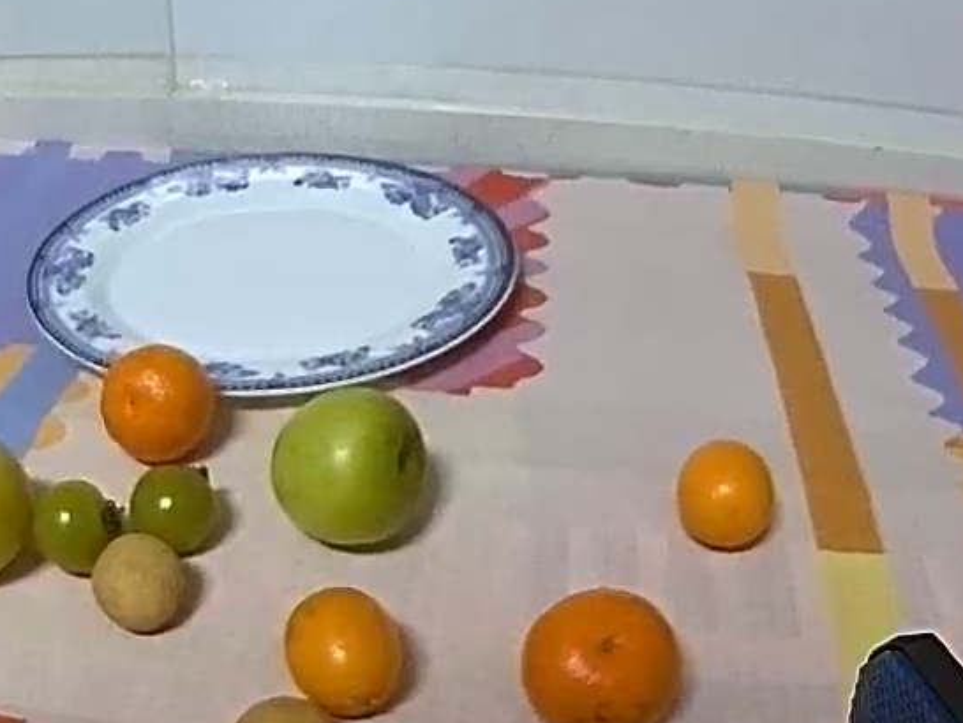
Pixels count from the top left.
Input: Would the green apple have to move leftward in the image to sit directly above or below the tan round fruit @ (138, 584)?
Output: yes
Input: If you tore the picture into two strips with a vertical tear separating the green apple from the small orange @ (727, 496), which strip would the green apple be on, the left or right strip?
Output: left
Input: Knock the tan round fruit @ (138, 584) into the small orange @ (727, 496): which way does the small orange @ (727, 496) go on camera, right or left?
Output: right
